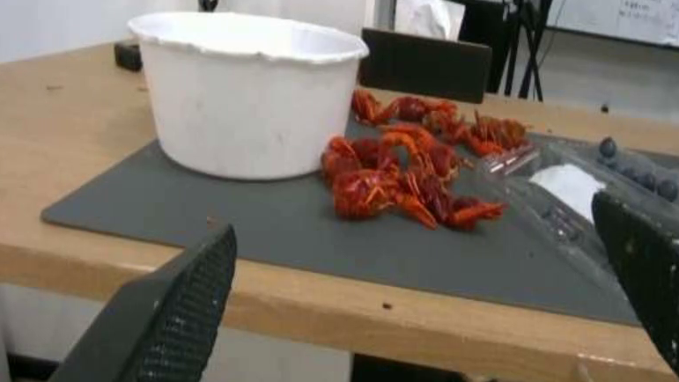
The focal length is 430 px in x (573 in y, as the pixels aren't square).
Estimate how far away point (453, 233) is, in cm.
35.0
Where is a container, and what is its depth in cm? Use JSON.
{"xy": [251, 91], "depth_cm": 35.0}
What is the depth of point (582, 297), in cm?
29.8
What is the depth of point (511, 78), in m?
2.362
